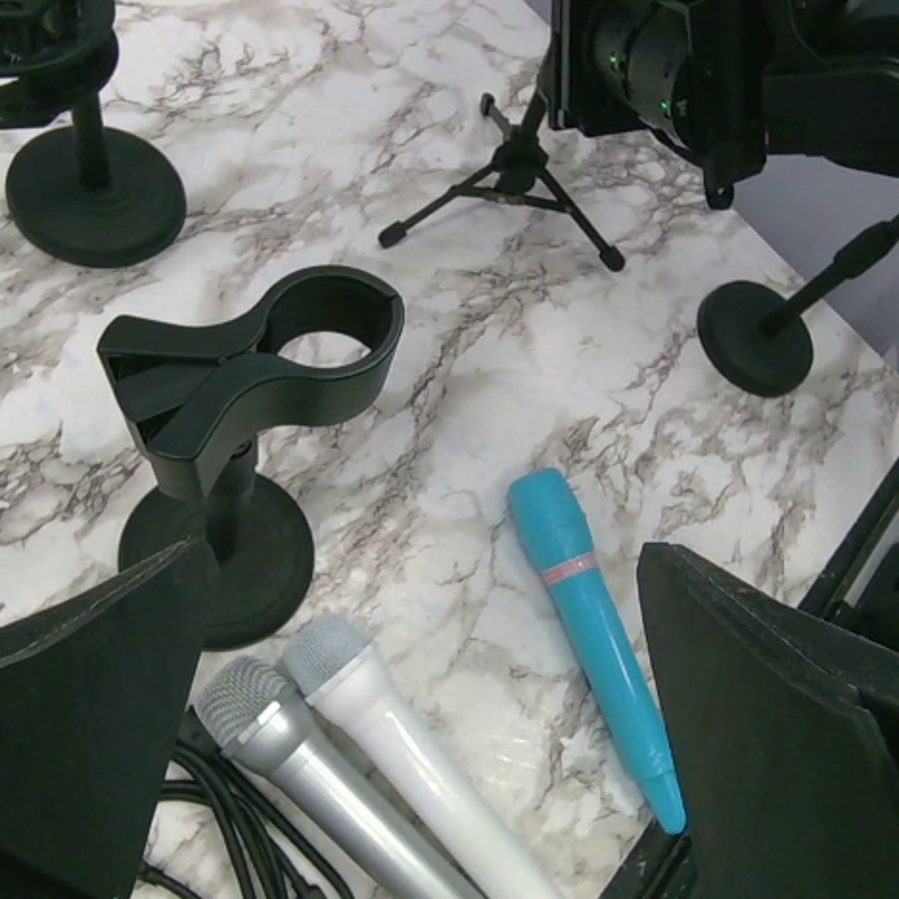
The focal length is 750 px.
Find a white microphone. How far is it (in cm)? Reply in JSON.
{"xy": [336, 666], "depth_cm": 39.6}
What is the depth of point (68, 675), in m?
0.092
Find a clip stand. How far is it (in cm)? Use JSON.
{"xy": [196, 391], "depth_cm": 22.9}
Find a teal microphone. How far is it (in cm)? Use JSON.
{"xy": [554, 531], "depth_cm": 47.6}
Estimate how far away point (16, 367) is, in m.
0.449
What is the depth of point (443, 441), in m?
0.522
